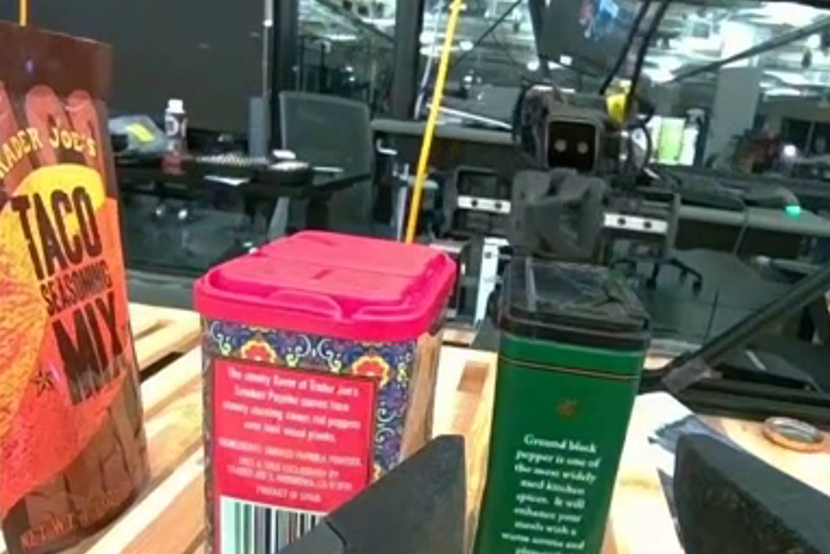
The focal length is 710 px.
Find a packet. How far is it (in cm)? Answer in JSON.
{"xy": [11, 79], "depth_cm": 16.5}
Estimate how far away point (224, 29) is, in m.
3.169
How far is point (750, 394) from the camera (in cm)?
79.1
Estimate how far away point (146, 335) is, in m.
0.356
